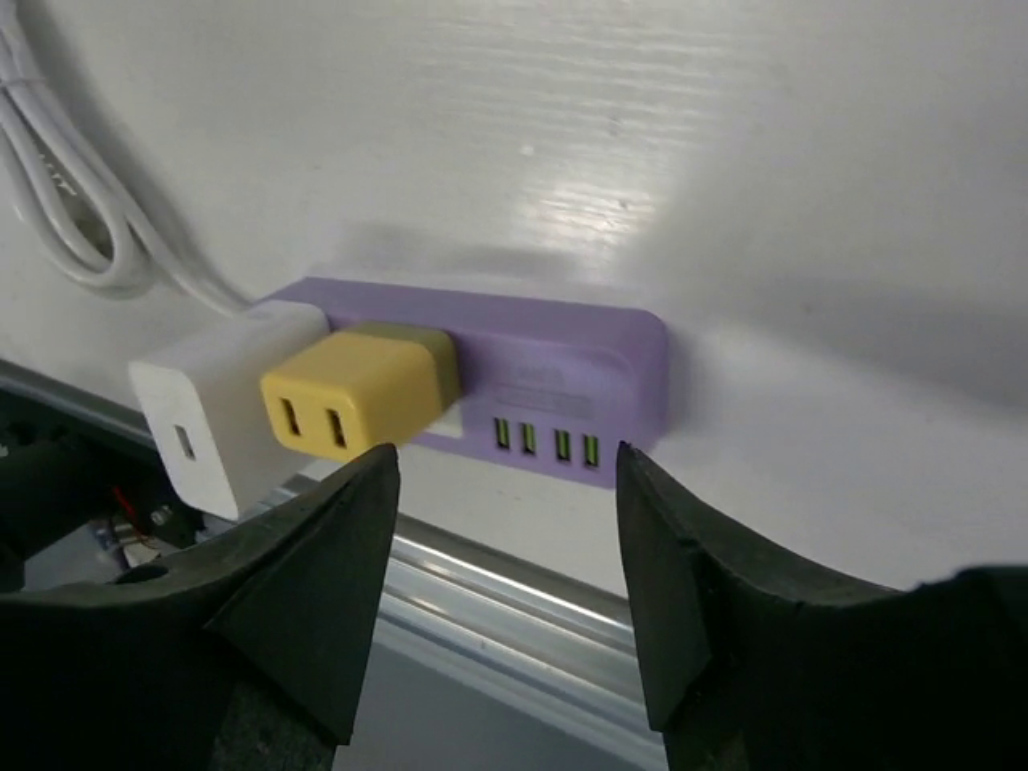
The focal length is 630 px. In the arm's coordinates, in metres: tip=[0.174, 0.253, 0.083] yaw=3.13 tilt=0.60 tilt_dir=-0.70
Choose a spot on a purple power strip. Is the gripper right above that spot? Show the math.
Purple power strip: at (548, 365)
Going straight down, the gripper lands at: (583, 378)
Error right in the picture ≈ -0.011 m
Error up in the picture ≈ 0.001 m
Picture right, in the arm's axes = (cos(yaw), sin(yaw)) = (cos(3.13), sin(3.13)) = (-1.000, 0.012)
Picture up, in the arm's axes = (-sin(yaw), cos(yaw)) = (-0.012, -1.000)
Move = error right × picture right + error up × picture up = -0.011 × (-1.000, 0.012) + 0.001 × (-0.012, -1.000) = (0.011, -0.001) m
Target = tip + move = (0.174, 0.253) + (0.011, -0.001) = (0.185, 0.252) m
Length of the move = √(0.011² + (-0.001)²) = 0.011 m
Lined up (within 0.02 m)? 0.011 < 0.02, so yes
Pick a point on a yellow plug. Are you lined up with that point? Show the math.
Yellow plug: at (370, 386)
Going straight down, the gripper lands at: (583, 378)
Error right in the picture ≈ -0.045 m
Error up in the picture ≈ 0.004 m
Picture right, in the arm's axes = (cos(yaw), sin(yaw)) = (cos(3.13), sin(3.13)) = (-1.000, 0.012)
Picture up, in the arm's axes = (-sin(yaw), cos(yaw)) = (-0.012, -1.000)
Move = error right × picture right + error up × picture up = -0.045 × (-1.000, 0.012) + 0.004 × (-0.012, -1.000) = (0.045, -0.005) m
Target = tip + move = (0.174, 0.253) + (0.045, -0.005) = (0.219, 0.248) m
Length of the move = √(0.045² + (-0.005)²) = 0.045 m
Lined up (within 0.02 m)? 0.045 ≥ 0.02, so no
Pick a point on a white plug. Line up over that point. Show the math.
White plug: at (198, 386)
Going straight down, the gripper lands at: (583, 378)
Error right in the picture ≈ -0.094 m
Error up in the picture ≈ 0.001 m
Picture right, in the arm's axes = (cos(yaw), sin(yaw)) = (cos(3.13), sin(3.13)) = (-1.000, 0.012)
Picture up, in the arm's axes = (-sin(yaw), cos(yaw)) = (-0.012, -1.000)
Move = error right × picture right + error up × picture up = -0.094 × (-1.000, 0.012) + 0.001 × (-0.012, -1.000) = (0.094, -0.002) m
Target = tip + move = (0.174, 0.253) + (0.094, -0.002) = (0.268, 0.251) m
Length of the move = √(0.094² + (-0.002)²) = 0.094 m
Lined up already (within 0.02 m)? 0.094 ≥ 0.02, so no
